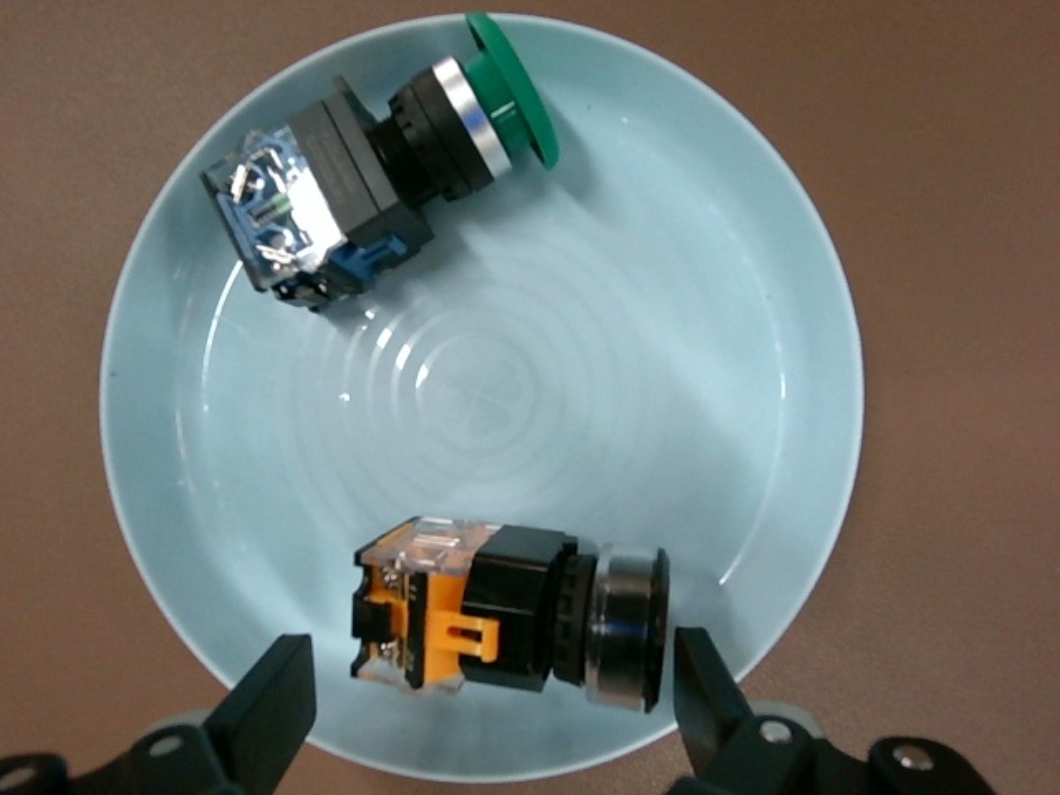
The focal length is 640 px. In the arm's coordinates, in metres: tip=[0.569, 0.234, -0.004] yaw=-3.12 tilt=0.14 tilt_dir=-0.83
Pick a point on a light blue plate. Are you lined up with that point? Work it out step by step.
Light blue plate: pixel (616, 356)
Going straight down, the gripper lands at: (494, 647)
Offset right in the image: about 0.033 m
Offset up in the image: about 0.074 m
Image right, in the arm's axes = (cos(yaw), sin(yaw)) = (cos(-3.12), sin(-3.12)) = (-1.000, -0.022)
Image up, in the arm's axes = (-sin(yaw), cos(yaw)) = (0.022, -1.000)
Move = offset right * image right + offset up * image up = 0.033 * (-1.000, -0.022) + 0.074 * (0.022, -1.000) = (-0.031, -0.075) m
New position = tip + move = (0.569, 0.234) + (-0.031, -0.075) = (0.538, 0.159) m
Length of the move = sqrt((-0.031)^2 + (-0.075)^2) = 0.081 m
Lined up (within 0.02 m)? 0.081 >= 0.02, so no
